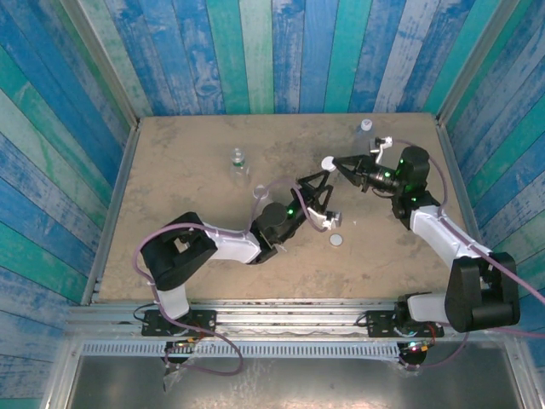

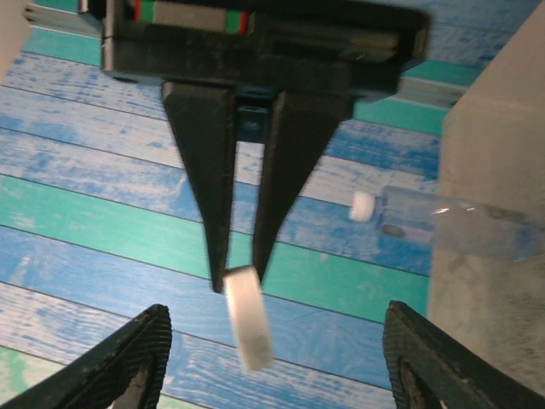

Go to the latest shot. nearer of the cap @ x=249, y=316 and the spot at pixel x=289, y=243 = the cap @ x=249, y=316
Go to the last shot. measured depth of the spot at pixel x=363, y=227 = 0.605 m
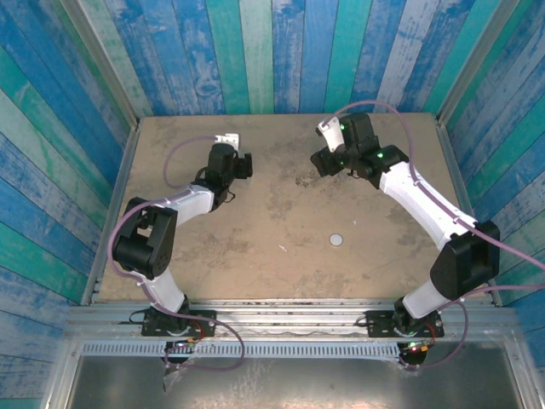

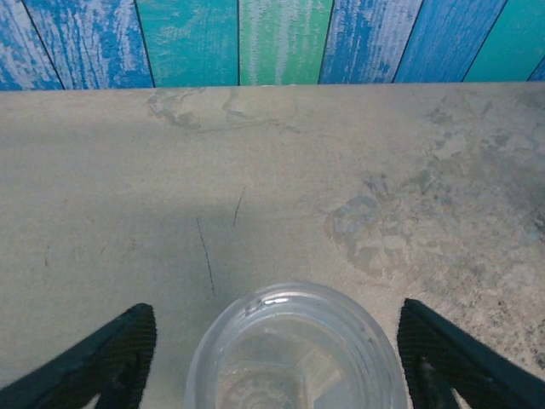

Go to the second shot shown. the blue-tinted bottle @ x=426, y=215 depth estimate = 0.332 m
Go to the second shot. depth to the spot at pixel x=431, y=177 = 0.633 m
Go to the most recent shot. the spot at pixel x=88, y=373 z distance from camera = 0.065 m
